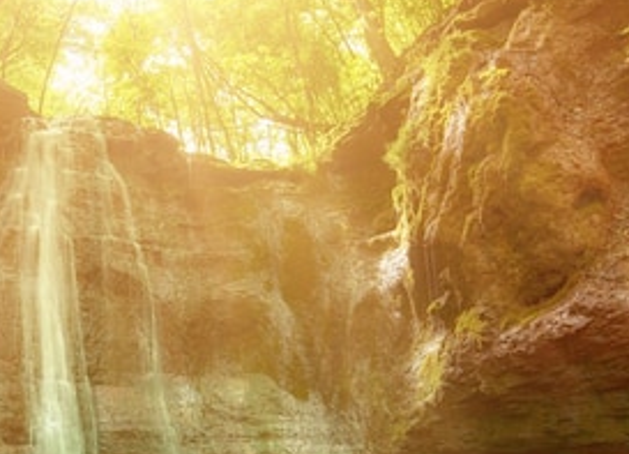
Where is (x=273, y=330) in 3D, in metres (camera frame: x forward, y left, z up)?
(15.08, 0.87, -2.10)

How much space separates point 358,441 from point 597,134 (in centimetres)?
609

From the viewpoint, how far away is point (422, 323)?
12.9 metres

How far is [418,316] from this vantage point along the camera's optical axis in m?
13.1

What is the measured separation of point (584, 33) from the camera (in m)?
11.8

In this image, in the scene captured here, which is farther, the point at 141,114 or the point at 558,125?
the point at 141,114

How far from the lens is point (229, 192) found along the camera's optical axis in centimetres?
1715

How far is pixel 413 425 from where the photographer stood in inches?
447

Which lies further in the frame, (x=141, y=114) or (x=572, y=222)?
(x=141, y=114)

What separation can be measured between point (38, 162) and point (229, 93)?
11.8 meters

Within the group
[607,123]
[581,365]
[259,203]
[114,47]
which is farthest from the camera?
[114,47]

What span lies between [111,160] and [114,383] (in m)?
5.57

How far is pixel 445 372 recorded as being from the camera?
425 inches

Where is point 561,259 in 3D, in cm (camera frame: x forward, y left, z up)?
(1011, -302, -44)

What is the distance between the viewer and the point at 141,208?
1612cm

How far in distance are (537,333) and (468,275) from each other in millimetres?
1878

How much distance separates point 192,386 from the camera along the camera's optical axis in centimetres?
1391

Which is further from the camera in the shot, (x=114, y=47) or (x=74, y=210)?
(x=114, y=47)

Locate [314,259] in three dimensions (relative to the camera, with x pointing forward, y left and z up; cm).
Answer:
(1617, 6, -71)

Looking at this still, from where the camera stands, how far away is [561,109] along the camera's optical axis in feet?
36.5

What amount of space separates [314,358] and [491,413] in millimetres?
5035

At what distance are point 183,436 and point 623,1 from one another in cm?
956

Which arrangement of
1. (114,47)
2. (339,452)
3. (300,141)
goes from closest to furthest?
(339,452) → (114,47) → (300,141)
